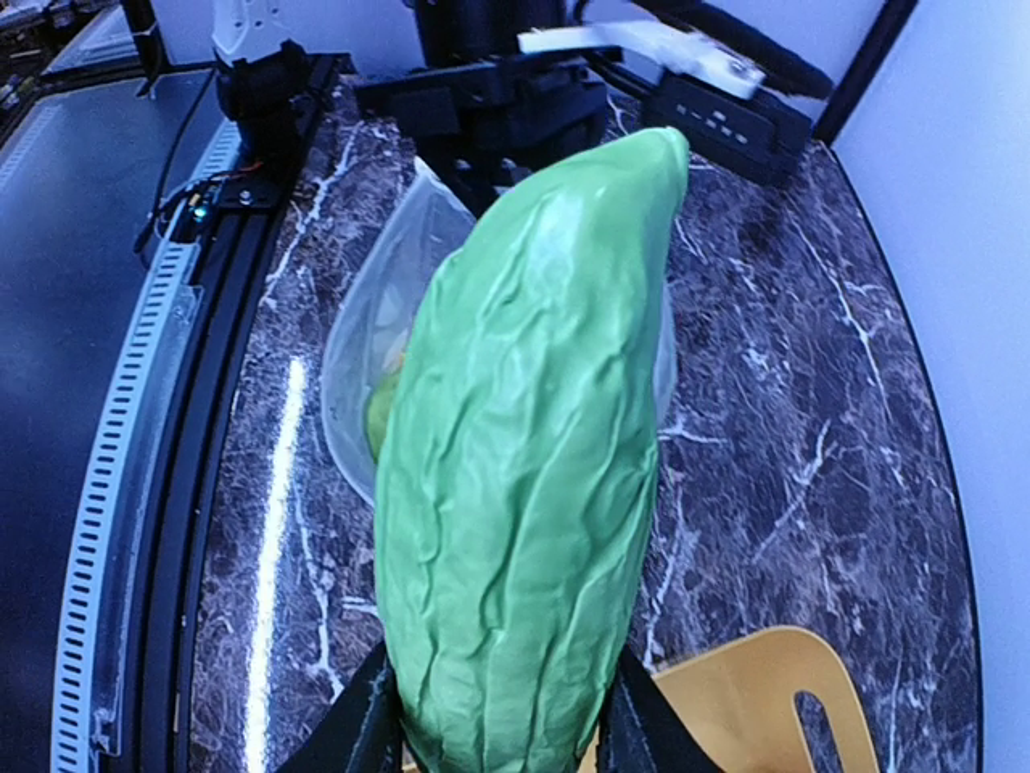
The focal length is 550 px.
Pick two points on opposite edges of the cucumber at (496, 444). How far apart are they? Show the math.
True size ~ 3.6 cm
Edges: (387, 434), (656, 461)
Size in the image = sqrt((656 - 387)**2 + (461 - 434)**2) = 270 px
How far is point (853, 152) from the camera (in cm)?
65.2
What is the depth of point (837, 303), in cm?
52.9
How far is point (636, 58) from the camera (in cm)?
15.0
